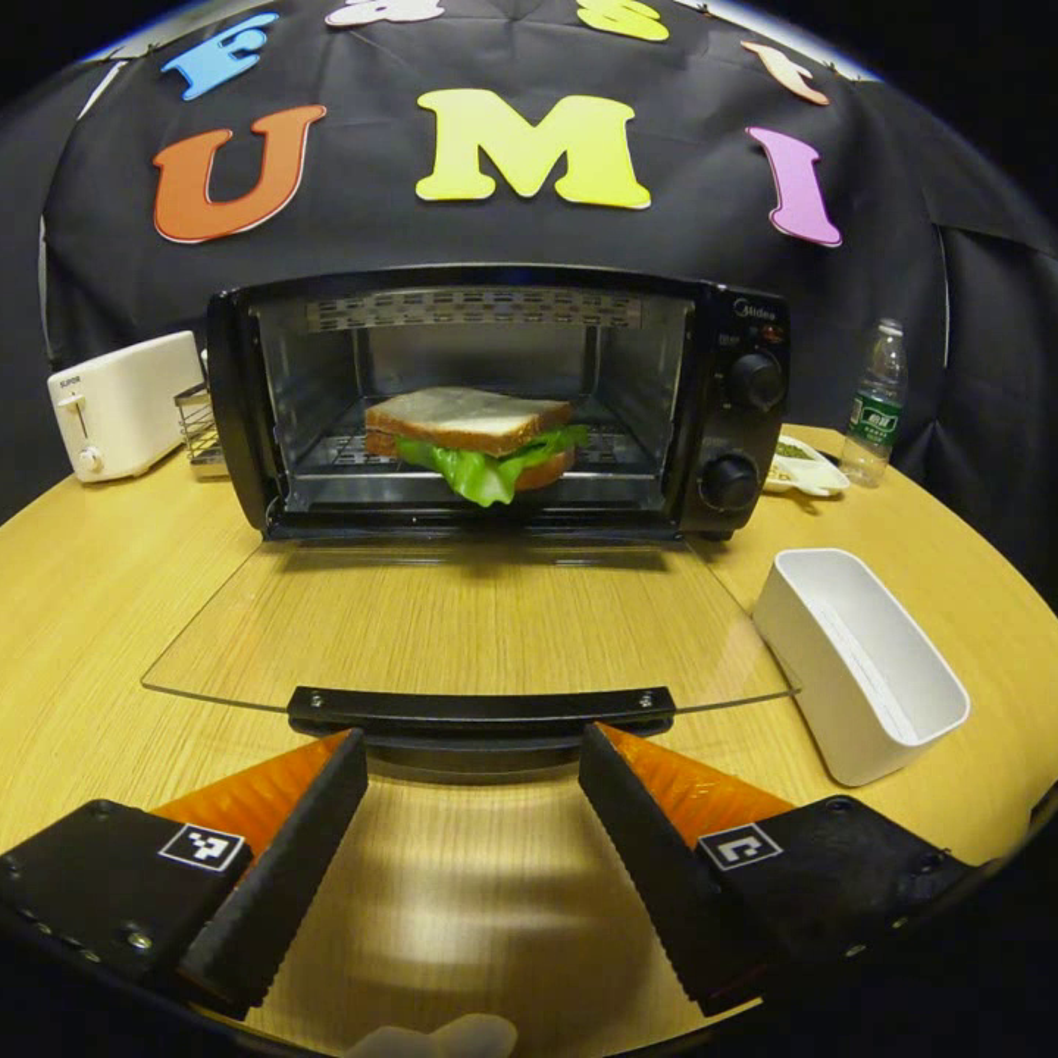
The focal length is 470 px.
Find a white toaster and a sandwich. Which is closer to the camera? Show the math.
White toaster: at (115, 391), depth ~ 35.4 cm
Sandwich: at (494, 438), depth ~ 24.8 cm
Compare the depths: 24.8 < 35.4
Answer: sandwich
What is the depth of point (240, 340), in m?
0.22
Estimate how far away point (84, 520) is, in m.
0.34
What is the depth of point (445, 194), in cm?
46.5
